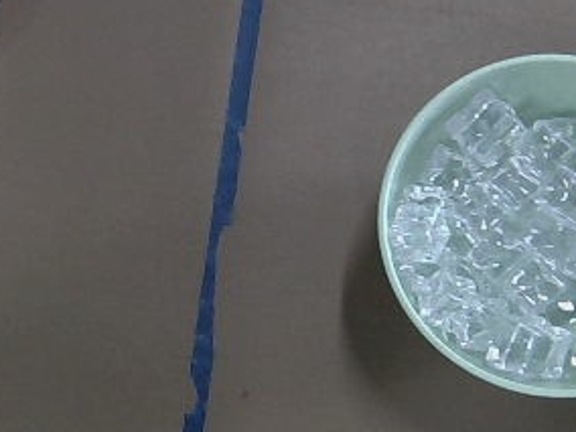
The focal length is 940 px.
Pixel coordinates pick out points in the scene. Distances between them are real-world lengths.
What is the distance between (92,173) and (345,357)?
14.4 cm

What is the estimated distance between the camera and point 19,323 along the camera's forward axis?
1.379 feet

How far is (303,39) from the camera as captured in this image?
0.446m

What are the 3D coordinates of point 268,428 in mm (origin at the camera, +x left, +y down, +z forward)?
(9, 94, 413)

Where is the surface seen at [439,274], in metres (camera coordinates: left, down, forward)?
(-0.061, 0.024, 0.385)

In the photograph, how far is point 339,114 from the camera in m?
0.439

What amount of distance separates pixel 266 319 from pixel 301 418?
0.153 feet

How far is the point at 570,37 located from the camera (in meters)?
0.446

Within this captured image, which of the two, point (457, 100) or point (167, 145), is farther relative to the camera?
point (167, 145)

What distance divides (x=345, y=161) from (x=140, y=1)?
12.5 centimetres

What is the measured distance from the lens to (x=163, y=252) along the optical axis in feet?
1.401

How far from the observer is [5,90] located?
1.445 feet

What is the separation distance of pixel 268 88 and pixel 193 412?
0.154 m

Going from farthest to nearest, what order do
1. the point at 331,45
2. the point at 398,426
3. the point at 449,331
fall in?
the point at 331,45, the point at 398,426, the point at 449,331

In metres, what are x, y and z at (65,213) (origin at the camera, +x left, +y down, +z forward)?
(0.103, -0.001, 0.430)

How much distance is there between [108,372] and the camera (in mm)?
417

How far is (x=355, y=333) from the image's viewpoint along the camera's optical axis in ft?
1.380

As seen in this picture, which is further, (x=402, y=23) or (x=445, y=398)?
(x=402, y=23)

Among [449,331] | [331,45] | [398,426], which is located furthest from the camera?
[331,45]

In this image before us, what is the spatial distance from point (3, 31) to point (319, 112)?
0.157 m

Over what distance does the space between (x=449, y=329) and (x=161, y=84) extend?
17.5cm

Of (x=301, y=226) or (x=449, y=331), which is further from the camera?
(x=301, y=226)

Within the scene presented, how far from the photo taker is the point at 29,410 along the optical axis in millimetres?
413
